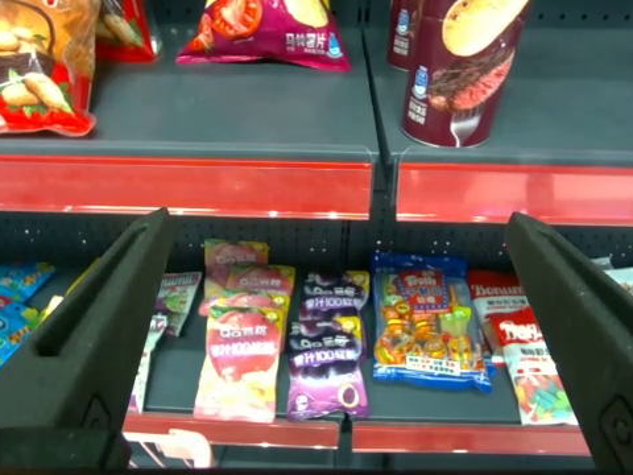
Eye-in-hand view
Query: Depth reading at the point at (206, 263)? Report lengths in centimeters.
Result: 74.1
Query: From this vantage point, how far off is the point at (455, 413)? Report lengths in centimeters.
Result: 58.1
Query: Compute the depth of the point at (505, 172) in camera coordinates. Report lengths in centimeters.
Result: 29.1
